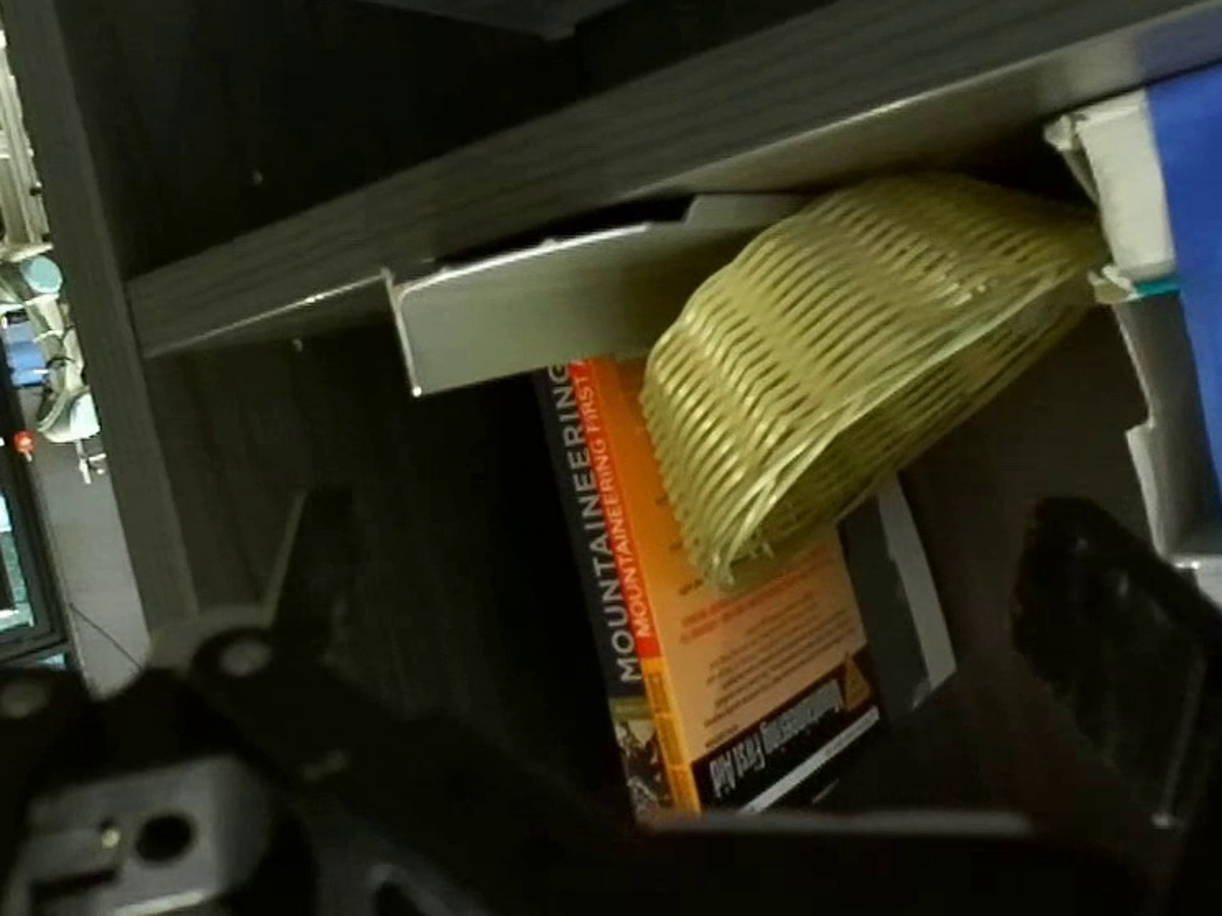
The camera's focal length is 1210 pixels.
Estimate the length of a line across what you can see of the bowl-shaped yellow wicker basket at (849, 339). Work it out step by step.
Real size ≈ 13.9 cm
Edges: (666, 484), (1028, 194)
Size in pixels = √((1028 - 666)² + (484 - 194)²) = 464 px
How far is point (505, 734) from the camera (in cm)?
47.9
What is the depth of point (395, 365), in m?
0.48
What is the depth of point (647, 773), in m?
0.43
